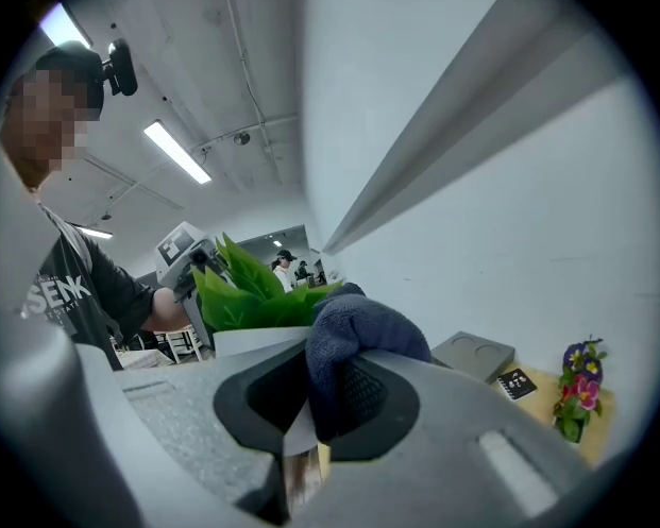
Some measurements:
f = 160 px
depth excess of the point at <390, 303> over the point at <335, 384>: 103.5 cm
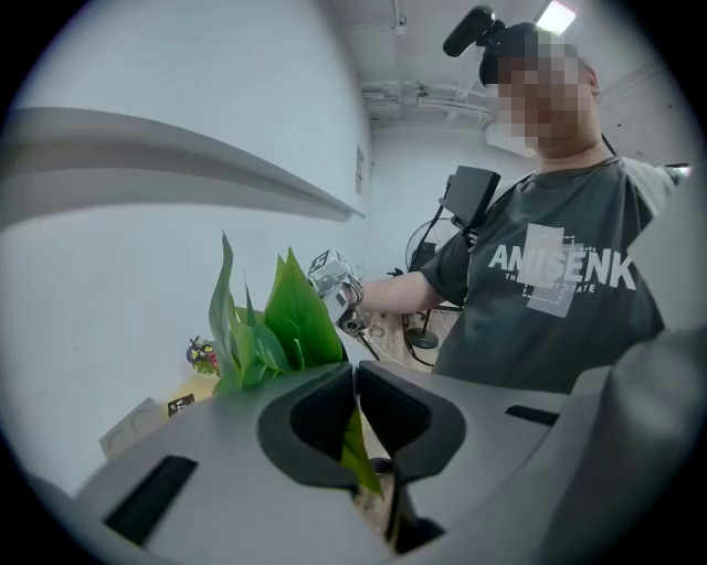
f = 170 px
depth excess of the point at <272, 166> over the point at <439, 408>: 47.2 cm
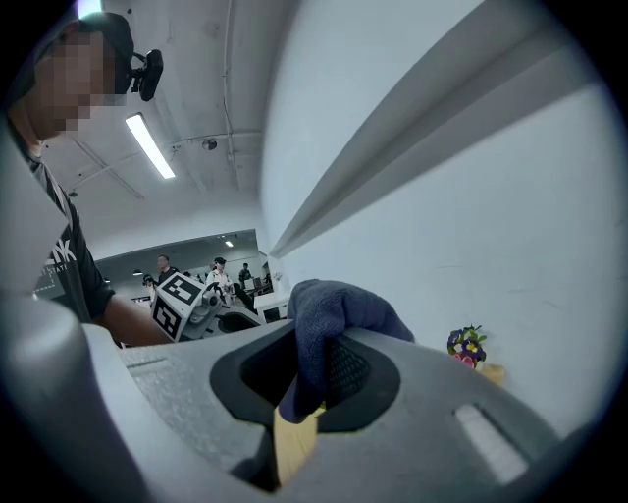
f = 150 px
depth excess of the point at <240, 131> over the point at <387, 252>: 105.9 cm
